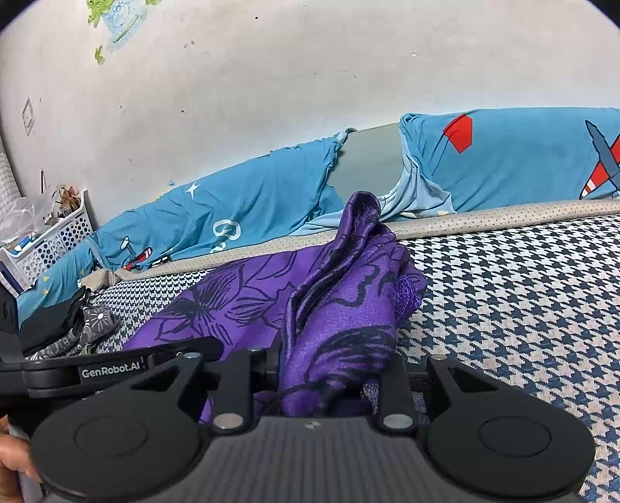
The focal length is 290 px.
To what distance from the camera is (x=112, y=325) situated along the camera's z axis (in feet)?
1.607

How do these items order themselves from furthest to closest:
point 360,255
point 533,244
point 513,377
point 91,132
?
point 91,132 → point 533,244 → point 513,377 → point 360,255

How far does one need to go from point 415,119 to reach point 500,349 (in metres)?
0.378

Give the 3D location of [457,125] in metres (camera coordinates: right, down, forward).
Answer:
(0.231, -0.226, 0.376)

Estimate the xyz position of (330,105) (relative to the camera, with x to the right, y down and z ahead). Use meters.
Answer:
(0.036, -0.311, 0.489)

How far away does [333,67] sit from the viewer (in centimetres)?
44.6

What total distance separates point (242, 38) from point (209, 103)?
0.555 feet

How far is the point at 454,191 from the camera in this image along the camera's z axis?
0.407 meters

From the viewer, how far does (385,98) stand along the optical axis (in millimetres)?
451

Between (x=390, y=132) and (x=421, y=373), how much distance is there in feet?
1.442

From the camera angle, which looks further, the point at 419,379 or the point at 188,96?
the point at 188,96

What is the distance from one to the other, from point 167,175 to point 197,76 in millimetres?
287

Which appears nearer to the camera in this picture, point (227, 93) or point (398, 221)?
point (398, 221)

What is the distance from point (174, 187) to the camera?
702 millimetres

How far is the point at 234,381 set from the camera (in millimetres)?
72

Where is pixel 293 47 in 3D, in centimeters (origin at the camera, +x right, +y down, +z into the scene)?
(-3.6, -42.8, 43.9)

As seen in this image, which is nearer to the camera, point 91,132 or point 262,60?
point 262,60

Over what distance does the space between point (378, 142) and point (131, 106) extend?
67.4 cm

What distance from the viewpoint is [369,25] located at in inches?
14.89

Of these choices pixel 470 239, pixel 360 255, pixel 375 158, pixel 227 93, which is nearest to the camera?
pixel 360 255

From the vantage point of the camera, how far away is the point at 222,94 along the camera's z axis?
1.730 ft

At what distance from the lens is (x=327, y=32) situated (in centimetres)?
40.6

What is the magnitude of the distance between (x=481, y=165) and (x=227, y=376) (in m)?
0.462
